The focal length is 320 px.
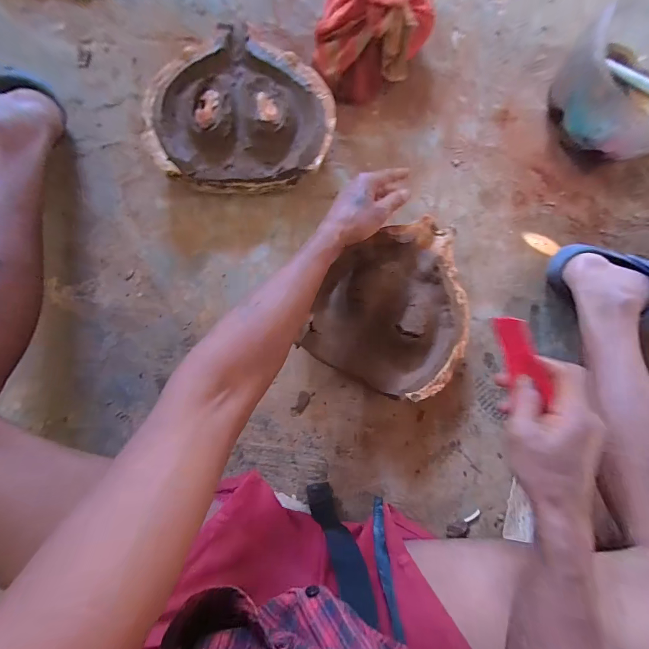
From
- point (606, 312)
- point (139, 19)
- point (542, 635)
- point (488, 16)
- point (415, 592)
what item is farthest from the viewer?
point (488, 16)

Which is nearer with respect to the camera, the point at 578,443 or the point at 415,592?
the point at 578,443

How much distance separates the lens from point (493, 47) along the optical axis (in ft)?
1.929

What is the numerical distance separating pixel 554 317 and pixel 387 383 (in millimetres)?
351

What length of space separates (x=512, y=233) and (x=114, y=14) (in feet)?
2.485

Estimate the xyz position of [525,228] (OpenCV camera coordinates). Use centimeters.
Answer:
(36.9, -17.6, 58.1)

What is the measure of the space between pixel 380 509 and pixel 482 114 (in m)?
0.695

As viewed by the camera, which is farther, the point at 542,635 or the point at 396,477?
the point at 396,477

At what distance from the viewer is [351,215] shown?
39.4 cm

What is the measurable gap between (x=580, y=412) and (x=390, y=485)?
0.324m

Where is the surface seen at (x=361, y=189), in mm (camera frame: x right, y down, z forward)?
(47, -173, 406)

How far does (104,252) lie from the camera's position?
0.492m

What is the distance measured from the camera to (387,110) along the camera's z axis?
1.831ft

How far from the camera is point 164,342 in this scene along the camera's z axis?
49.7cm

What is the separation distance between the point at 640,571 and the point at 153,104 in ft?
2.838

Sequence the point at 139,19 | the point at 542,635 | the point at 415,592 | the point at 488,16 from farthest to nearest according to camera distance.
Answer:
the point at 488,16 > the point at 139,19 > the point at 415,592 > the point at 542,635

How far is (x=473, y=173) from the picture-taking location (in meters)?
0.574

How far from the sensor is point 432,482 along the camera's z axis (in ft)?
1.740

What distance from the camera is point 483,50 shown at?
23.09 inches

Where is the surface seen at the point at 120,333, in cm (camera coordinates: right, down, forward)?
(-31.5, 1.4, 48.9)

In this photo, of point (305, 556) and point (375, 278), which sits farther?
point (375, 278)

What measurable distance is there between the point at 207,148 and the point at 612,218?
2.377 feet

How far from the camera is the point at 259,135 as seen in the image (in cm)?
47.5
